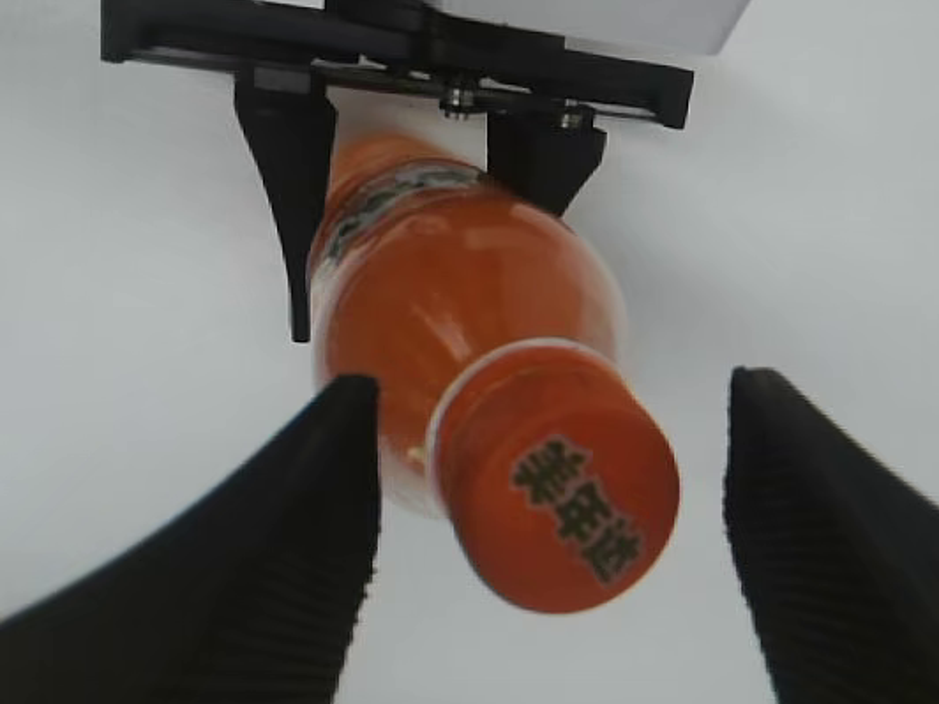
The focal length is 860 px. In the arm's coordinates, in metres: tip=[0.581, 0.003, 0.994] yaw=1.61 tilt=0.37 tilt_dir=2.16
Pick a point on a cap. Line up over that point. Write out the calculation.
Cap: at (569, 501)
Spot straight below the gripper: (560, 441)
Error right in the picture ≈ -0.004 m
Error up in the picture ≈ -0.001 m
Picture right, in the arm's axes = (cos(yaw), sin(yaw)) = (cos(1.61), sin(1.61)) = (-0.039, 0.999)
Picture up, in the arm's axes = (-sin(yaw), cos(yaw)) = (-0.999, -0.039)
Move = error right × picture right + error up × picture up = -0.004 × (-0.039, 0.999) + (-0.001) × (-0.999, -0.039) = (0.001, -0.004) m
Goal = tip + move = (0.581, 0.003) + (0.001, -0.004) = (0.582, -0.001) m
Length of the move = √(0.001² + (-0.004)²) = 0.004 m
Lined up before moving (within 0.02 m)? 0.004 < 0.02, so yes
